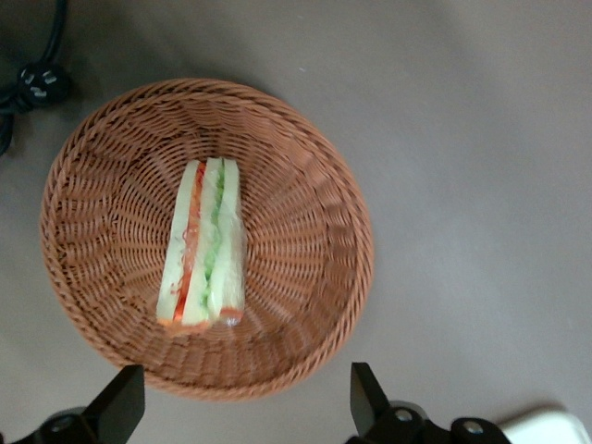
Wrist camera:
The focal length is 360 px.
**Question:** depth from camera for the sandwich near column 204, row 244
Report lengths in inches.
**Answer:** 10.6 in.

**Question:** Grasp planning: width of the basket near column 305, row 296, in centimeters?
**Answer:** 29.0 cm.

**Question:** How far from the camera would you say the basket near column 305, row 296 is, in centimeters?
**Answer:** 36.2 cm.

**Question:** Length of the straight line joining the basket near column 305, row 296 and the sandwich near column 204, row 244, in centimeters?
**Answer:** 13.4 cm.

